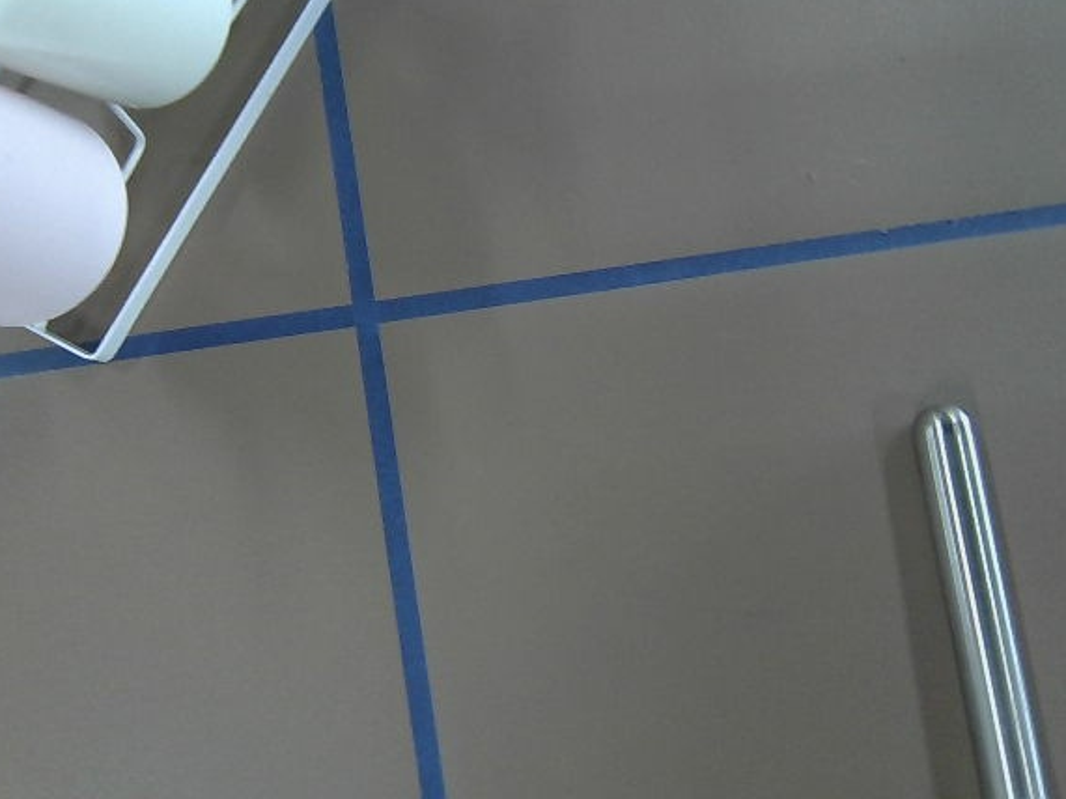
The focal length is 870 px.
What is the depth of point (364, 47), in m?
0.39
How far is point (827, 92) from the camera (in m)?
0.40
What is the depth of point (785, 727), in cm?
36.7
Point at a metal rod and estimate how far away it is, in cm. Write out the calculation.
Location: (1012, 770)
Edges: (951, 611), (1008, 600)
Apparent size = √((1008 - 951)² + (611 - 600)²) = 58 px
Actual size ≈ 2.3 cm
Distance = focal length × actual size / apparent size = 870 × 2.3 / 58 = 34.5 cm
